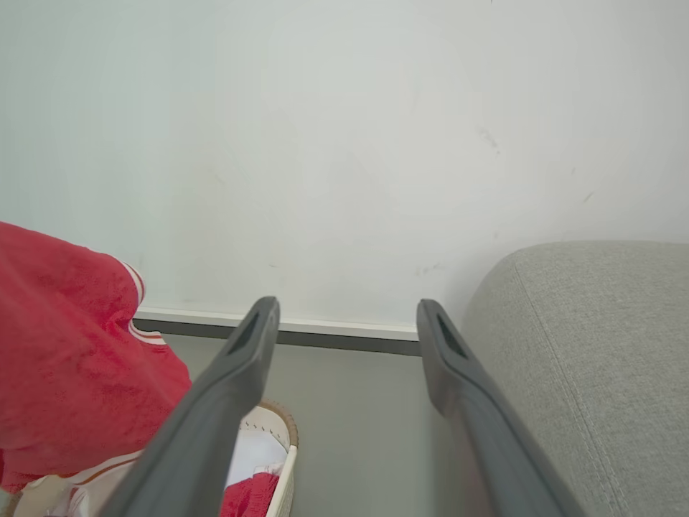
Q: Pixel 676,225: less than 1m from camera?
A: Yep.
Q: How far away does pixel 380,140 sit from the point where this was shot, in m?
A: 0.52m.
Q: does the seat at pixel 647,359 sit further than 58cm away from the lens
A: Nope.
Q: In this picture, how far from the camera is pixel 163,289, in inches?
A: 29in.
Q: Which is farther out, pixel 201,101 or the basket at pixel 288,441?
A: Pixel 201,101.
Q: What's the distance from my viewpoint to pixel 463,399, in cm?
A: 7cm.
